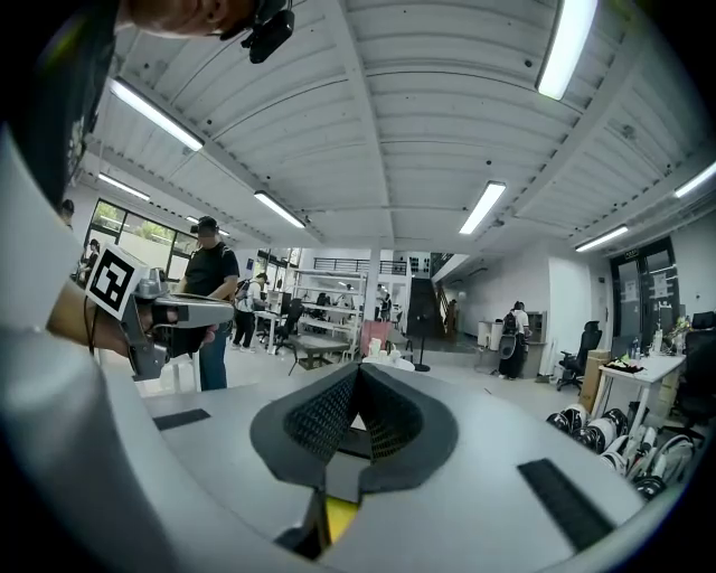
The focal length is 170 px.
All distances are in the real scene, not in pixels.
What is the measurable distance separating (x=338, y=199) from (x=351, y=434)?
10.147ft

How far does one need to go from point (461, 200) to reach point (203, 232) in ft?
10.575

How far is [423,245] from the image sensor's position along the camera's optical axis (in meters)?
3.970

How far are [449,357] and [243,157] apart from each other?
524.1 centimetres

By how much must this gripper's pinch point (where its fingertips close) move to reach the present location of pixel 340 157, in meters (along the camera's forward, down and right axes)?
(1.745, -1.619, -0.212)

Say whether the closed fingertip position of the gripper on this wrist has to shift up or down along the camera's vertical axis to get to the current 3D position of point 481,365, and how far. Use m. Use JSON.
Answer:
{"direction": "down", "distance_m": 1.839}

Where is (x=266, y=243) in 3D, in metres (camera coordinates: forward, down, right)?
(5.137, -1.275, -2.994)

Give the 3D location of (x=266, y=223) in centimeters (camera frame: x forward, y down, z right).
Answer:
(407.6, -156.4, -241.8)

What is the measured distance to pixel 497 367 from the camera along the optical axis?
2.998 meters

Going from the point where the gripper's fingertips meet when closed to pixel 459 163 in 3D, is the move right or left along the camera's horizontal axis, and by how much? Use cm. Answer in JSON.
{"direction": "right", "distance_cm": 121.0}

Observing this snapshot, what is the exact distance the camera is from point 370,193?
254.6 cm

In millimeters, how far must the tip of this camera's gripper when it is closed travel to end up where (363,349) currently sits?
3632

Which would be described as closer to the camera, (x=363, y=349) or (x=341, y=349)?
(x=341, y=349)

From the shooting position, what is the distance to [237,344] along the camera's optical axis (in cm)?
311.0

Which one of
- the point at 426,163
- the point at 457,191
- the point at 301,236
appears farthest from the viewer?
the point at 301,236

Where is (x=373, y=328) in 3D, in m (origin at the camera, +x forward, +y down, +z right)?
(3.633, 1.007, 0.325)

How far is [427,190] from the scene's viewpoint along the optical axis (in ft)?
7.337

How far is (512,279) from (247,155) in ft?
18.354

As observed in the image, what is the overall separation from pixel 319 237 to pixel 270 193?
195.8 cm

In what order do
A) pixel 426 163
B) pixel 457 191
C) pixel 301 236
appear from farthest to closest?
pixel 301 236
pixel 457 191
pixel 426 163

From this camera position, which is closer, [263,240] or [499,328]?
[499,328]

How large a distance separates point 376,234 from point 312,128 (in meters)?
2.908

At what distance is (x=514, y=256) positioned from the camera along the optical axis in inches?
124.27

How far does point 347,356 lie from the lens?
3.449 metres

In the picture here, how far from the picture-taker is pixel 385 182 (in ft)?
6.574

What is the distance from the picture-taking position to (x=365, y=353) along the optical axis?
3.380 meters

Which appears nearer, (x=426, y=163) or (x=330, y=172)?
(x=426, y=163)
